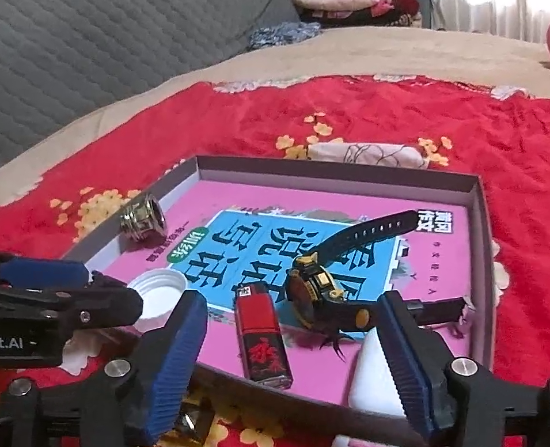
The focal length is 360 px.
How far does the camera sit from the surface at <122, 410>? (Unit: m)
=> Around 0.067 m.
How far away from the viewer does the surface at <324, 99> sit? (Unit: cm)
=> Around 56.7 cm.
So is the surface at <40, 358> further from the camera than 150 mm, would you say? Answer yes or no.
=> No.
